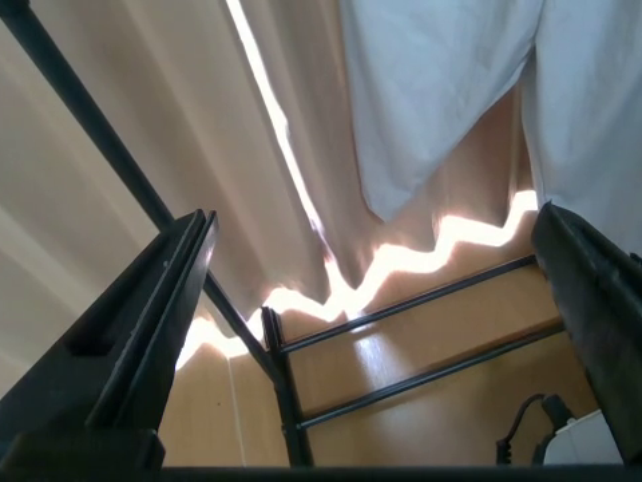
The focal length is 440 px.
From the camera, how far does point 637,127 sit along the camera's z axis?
0.411 m

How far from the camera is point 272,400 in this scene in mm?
852

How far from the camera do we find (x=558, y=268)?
0.522ft

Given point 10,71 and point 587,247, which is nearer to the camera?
point 587,247

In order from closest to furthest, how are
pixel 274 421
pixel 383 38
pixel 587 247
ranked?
pixel 587 247
pixel 383 38
pixel 274 421

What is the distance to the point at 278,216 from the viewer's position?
0.721 m

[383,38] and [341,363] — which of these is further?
[341,363]

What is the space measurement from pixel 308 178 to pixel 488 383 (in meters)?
0.494

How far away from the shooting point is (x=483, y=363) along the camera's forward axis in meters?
0.807

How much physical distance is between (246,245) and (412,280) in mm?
370

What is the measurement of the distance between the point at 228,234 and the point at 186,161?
0.543 ft

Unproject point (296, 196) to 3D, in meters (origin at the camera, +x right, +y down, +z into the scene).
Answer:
(-0.039, -0.071, 0.697)

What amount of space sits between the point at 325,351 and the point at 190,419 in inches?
11.66

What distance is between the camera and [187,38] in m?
0.496

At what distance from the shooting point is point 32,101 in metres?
0.501

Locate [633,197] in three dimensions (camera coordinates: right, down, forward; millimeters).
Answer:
(335, -47, 449)

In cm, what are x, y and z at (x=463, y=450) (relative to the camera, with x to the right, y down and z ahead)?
(24.2, 35.5, 72.6)

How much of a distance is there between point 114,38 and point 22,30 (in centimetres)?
16.9

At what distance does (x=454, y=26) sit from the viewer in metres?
0.407

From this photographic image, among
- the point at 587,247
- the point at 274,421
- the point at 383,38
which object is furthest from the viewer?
the point at 274,421

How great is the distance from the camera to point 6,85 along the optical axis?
1.579ft

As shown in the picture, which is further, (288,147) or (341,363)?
(341,363)

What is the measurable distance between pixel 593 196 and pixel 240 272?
22.94 inches
